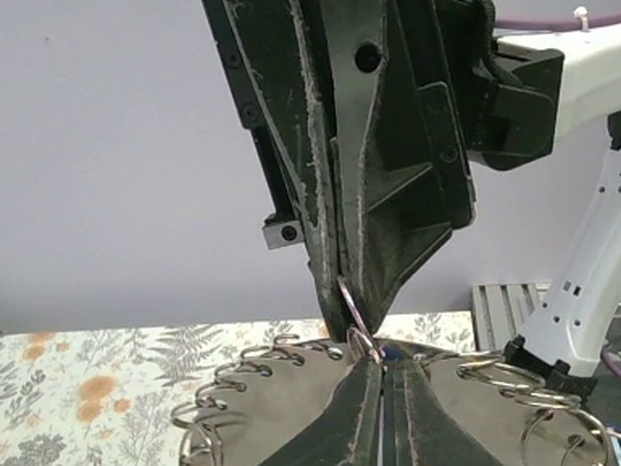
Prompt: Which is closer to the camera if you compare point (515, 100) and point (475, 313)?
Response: point (515, 100)

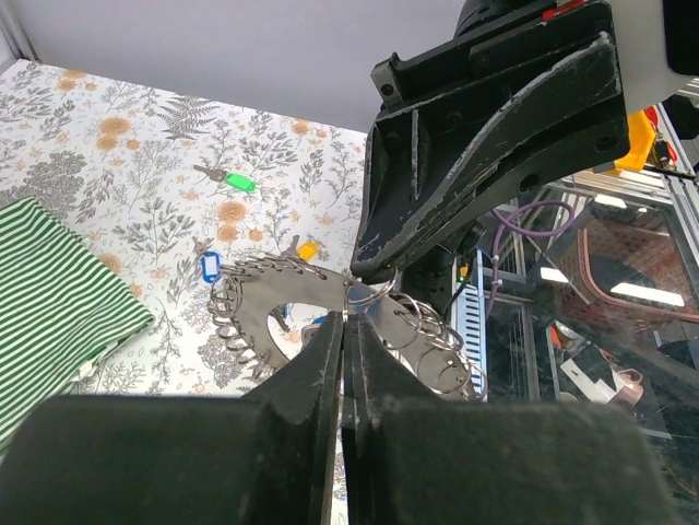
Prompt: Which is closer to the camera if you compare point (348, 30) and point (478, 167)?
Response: point (478, 167)

